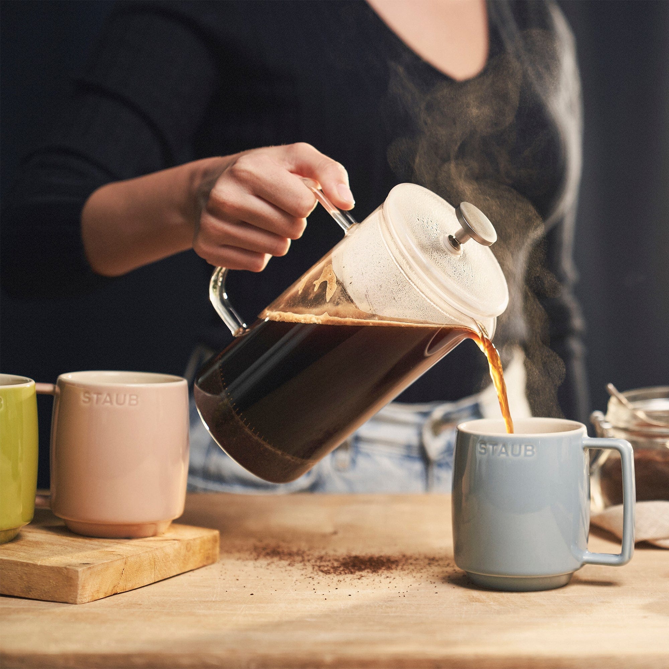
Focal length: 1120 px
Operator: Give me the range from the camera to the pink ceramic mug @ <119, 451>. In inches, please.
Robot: Close to 27.3 in.
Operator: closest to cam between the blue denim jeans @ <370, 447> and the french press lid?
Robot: Closer: the french press lid
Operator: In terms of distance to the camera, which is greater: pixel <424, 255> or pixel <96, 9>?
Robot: Looks like pixel <96, 9>.
